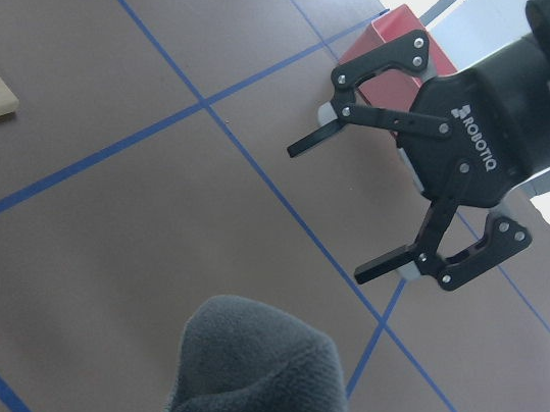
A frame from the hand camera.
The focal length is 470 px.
1. Compute the depth of the point at (423,52) in camera coordinates. Give it in metres. Just the number.
0.235
2. Please verify whether the lens is less than 0.6m from the point at (373,241).
no
3. Roughly how much farther back than the point at (468,126) is the point at (110,270) in metres? Just the number.
0.230
